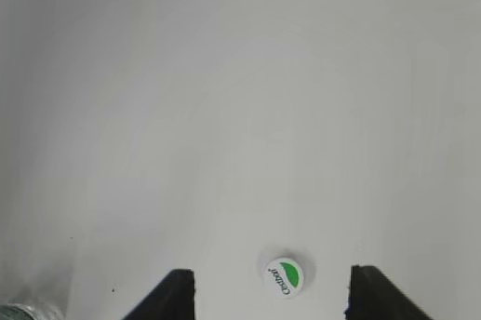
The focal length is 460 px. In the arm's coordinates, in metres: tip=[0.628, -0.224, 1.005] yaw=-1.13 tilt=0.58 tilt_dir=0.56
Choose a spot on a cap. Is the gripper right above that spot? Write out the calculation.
Cap: pixel (284, 274)
Where the gripper would land: (290, 282)
Offset right in the image ≈ -0.004 m
Offset up in the image ≈ 0.005 m
Image right, in the arm's axes = (cos(yaw), sin(yaw)) = (cos(-1.13), sin(-1.13)) = (0.427, -0.904)
Image up, in the arm's axes = (-sin(yaw), cos(yaw)) = (0.904, 0.427)
Move = offset right · image right + offset up · image up = -0.004 · (0.427, -0.904) + 0.005 · (0.904, 0.427) = (0.003, 0.006) m
Target = tip + move = (0.628, -0.224) + (0.003, 0.006) = (0.631, -0.218) m
Length of the move = √(0.003² + 0.006²) = 0.007 m
Lined up (within 0.02 m)? 0.007 < 0.02, so yes
